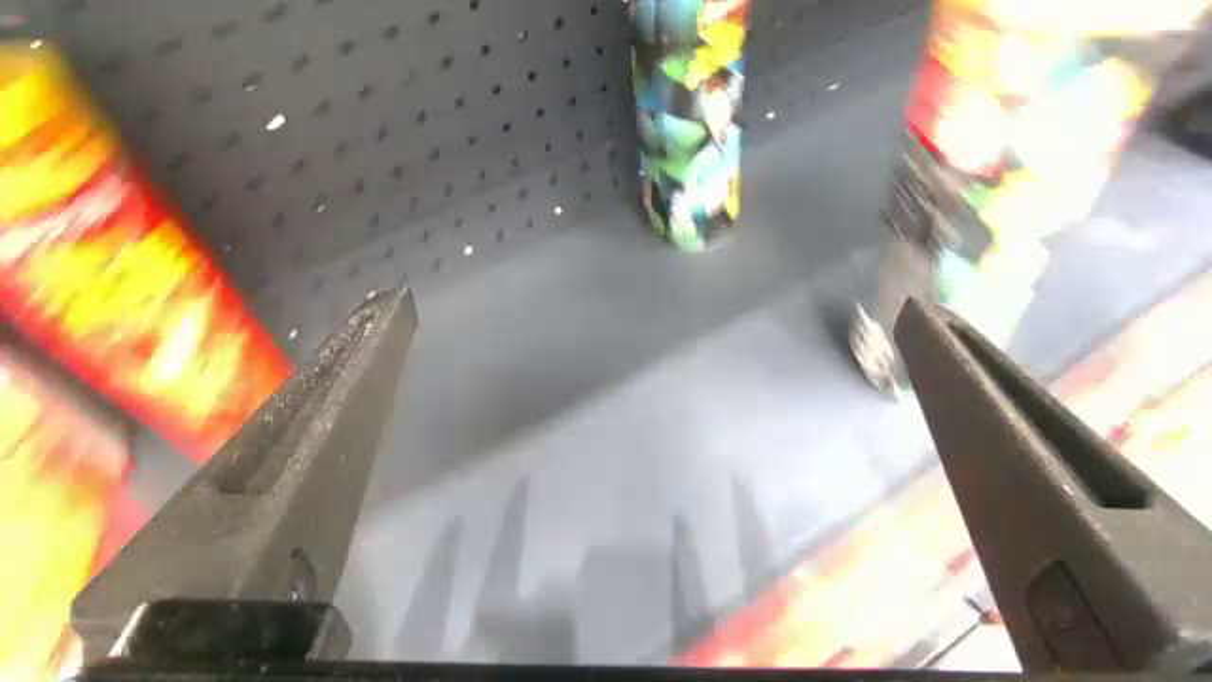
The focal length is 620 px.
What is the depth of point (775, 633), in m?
0.263
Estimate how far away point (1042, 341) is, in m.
0.362
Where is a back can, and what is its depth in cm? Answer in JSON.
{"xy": [684, 114], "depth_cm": 36.1}
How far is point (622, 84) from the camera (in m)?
0.414
